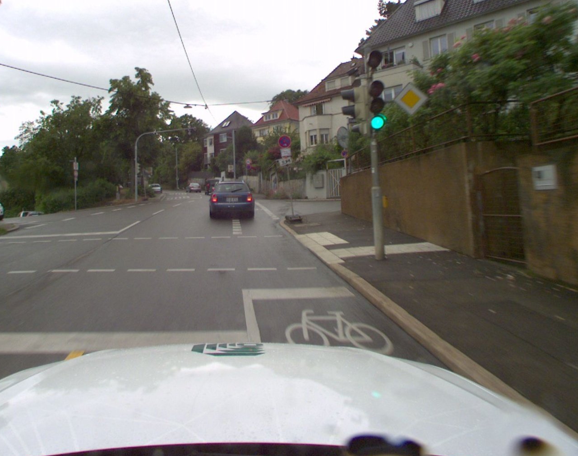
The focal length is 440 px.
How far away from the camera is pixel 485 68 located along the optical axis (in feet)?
22.9

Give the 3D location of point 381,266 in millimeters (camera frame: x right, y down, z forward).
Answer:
(1333, 546, 7016)

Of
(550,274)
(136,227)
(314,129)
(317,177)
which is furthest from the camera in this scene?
(314,129)

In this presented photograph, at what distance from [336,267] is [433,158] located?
3.13m

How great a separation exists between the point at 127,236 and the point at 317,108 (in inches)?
1568

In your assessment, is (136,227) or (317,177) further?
(317,177)

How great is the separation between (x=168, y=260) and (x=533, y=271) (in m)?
5.67

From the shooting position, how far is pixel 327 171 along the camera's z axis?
99.6 ft

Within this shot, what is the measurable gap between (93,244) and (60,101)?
132 ft

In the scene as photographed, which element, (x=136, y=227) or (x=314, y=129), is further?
(x=314, y=129)

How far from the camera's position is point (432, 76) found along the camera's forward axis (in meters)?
8.74

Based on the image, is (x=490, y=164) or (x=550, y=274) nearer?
(x=550, y=274)

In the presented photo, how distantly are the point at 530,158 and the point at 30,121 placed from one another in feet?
249

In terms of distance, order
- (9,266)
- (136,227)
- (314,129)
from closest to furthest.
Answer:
(9,266)
(136,227)
(314,129)

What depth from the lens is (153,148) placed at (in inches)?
1714

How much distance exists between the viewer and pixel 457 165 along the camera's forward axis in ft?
26.5

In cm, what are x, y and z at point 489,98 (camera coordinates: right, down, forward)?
(319, -212, 752)

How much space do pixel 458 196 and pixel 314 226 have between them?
5.10 m

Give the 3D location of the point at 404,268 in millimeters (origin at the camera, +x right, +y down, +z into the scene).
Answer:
(1619, 556, 6822)

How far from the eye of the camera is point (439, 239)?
29.6 feet

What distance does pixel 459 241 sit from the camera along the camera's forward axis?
27.3 ft

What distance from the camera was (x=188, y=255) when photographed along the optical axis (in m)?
8.65

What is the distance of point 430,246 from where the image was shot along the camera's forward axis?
28.9 feet
